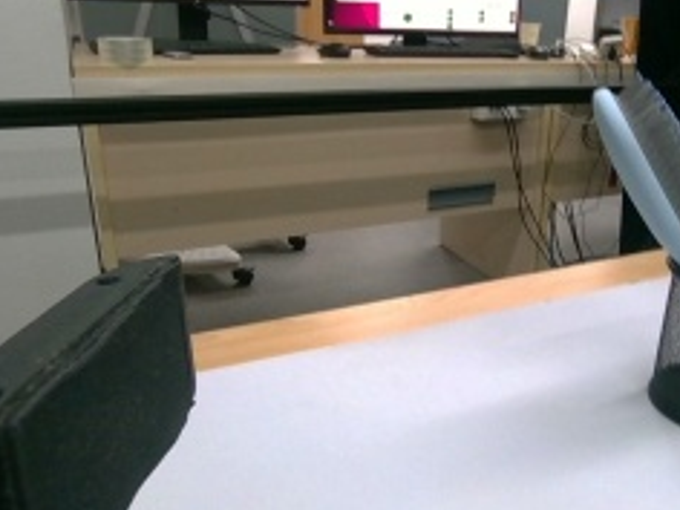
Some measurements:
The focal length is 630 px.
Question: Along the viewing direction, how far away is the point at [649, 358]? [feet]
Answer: 1.5 feet

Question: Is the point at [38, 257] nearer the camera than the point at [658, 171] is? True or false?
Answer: false

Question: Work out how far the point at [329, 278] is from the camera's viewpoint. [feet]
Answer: 6.9 feet

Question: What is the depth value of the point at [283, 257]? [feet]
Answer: 7.5 feet

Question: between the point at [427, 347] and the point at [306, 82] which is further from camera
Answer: the point at [306, 82]

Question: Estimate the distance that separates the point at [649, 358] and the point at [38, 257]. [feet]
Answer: 4.1 feet

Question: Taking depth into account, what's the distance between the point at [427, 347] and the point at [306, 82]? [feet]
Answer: 3.5 feet

